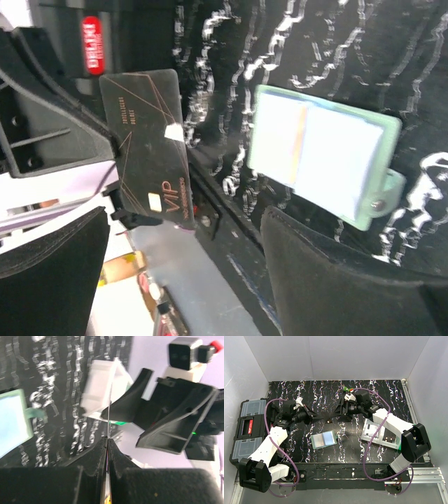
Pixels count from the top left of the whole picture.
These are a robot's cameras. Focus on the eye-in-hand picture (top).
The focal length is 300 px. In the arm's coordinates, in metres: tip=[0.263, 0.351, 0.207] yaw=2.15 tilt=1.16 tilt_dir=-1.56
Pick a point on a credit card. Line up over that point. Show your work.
Credit card: at (151, 143)
Going straight down, the gripper lands at: (402, 154)
Error right in the picture ≈ -0.029 m
Error up in the picture ≈ 0.027 m
Picture right, in the arm's axes = (cos(yaw), sin(yaw)) = (cos(2.15), sin(2.15)) = (-0.547, 0.837)
Picture up, in the arm's axes = (-sin(yaw), cos(yaw)) = (-0.837, -0.547)
Move = error right * picture right + error up * picture up = -0.029 * (-0.547, 0.837) + 0.027 * (-0.837, -0.547) = (-0.007, -0.039) m
Goal = tip + move = (0.263, 0.351) + (-0.007, -0.039) = (0.256, 0.312) m
Length of the move = sqrt((-0.007)^2 + (-0.039)^2) = 0.040 m
Lined up before the move (within 0.02 m)? 0.040 >= 0.02, so no
